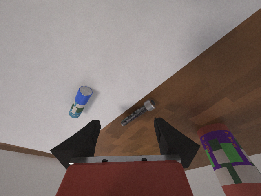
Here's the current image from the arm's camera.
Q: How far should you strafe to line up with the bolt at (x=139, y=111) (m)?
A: 0.021 meters right
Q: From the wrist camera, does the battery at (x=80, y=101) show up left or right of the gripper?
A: left
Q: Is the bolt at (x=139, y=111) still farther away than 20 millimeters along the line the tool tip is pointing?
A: yep
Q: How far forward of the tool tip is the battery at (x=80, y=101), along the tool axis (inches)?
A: 0.9 inches
